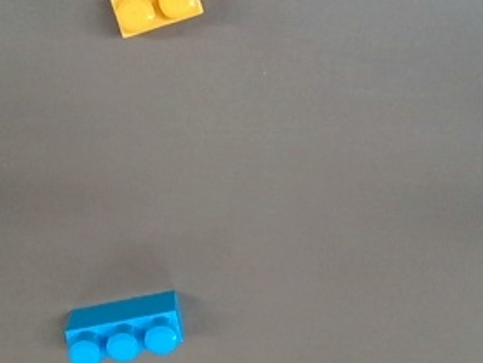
The physical length of the block at <117, 328> comes to roughly 9.6 centimeters.
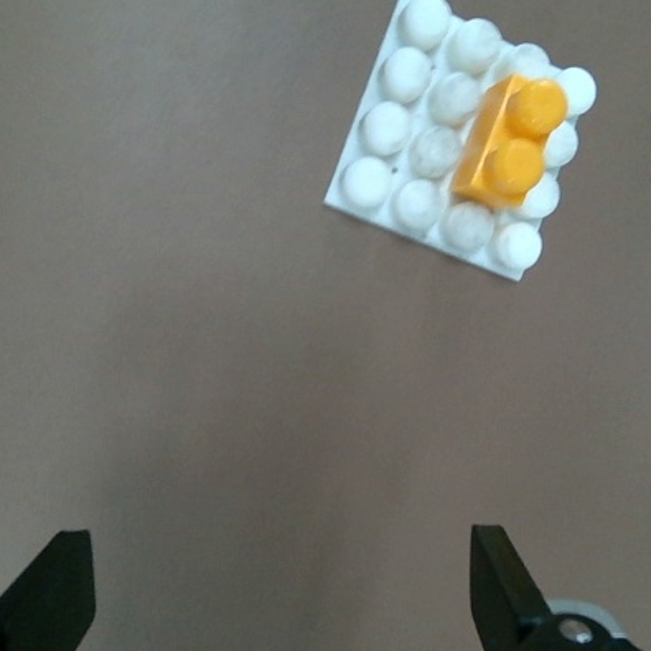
The physical length of the yellow block comes to roughly 6.7 centimeters.
